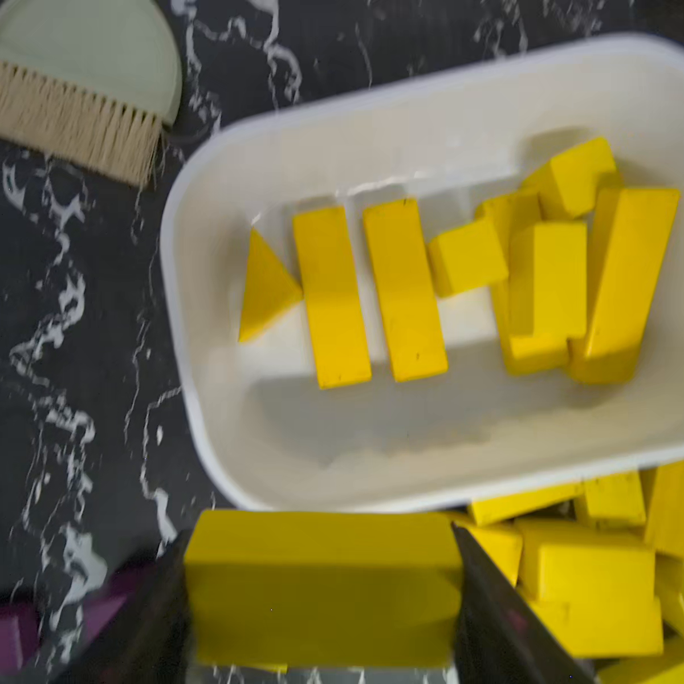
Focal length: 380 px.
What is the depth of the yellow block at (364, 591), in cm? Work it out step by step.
Real span: about 5.6 cm
Edges: (186, 590), (461, 593)
Span in the image = sqrt((461 - 186)^2 + (593 - 590)^2) = 275 px
Depth = focal length * real span / span in the image = 380 * 5.6 / 275 = 7.7 cm
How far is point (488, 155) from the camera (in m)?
0.209
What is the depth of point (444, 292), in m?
0.199
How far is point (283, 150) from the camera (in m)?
0.174
